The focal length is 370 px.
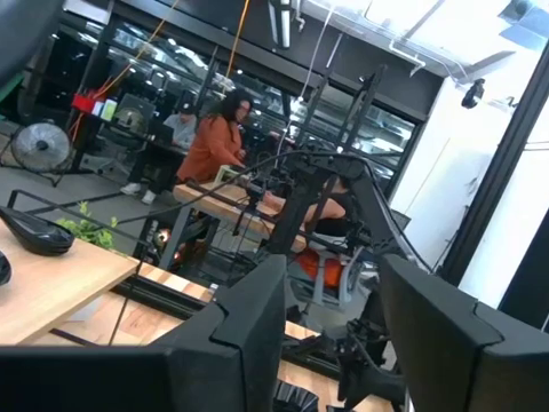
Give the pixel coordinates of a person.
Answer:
(214, 144)

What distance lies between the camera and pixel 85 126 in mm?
4010

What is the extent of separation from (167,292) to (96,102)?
3.786 meters

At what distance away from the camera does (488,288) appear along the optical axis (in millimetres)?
3303

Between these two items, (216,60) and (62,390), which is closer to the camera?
(62,390)

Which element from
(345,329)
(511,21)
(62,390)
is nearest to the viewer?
(62,390)

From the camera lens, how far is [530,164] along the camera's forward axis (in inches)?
131.41

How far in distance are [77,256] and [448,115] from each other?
13.942 feet

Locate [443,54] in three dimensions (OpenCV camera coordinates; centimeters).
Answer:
(181.0, -162.5, 384.3)

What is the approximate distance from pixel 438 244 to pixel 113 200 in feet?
10.905

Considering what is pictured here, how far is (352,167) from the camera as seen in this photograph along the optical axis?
0.647m

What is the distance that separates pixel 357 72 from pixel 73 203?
10.774ft

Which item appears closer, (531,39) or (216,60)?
(531,39)

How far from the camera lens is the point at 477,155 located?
145.32 inches

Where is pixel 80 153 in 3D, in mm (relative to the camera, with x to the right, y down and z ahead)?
(-2039, -548, 4064)

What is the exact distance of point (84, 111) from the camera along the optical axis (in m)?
3.978

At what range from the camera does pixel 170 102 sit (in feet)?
14.242

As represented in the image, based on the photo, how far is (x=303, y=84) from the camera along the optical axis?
4.368m
